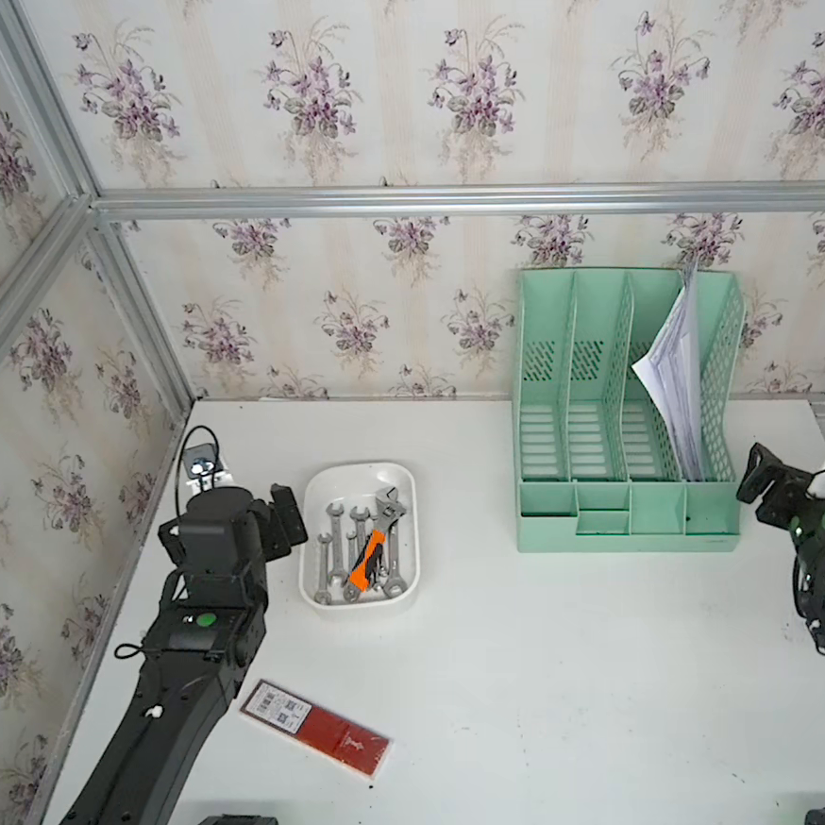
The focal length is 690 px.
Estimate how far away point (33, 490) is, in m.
0.88
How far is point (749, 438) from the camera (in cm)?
118.8
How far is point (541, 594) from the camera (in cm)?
99.4
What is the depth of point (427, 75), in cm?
87.4
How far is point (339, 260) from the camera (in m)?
1.07
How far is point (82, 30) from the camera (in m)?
0.82
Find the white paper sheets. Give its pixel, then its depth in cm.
(668, 363), 90.9 cm
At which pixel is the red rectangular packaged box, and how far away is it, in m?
(360, 748), 0.832 m
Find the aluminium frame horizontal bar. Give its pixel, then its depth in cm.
(218, 193), 97.4 cm
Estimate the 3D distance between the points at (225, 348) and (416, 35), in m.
0.60
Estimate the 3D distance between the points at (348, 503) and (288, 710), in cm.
32.5
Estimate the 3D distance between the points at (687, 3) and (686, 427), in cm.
52.6
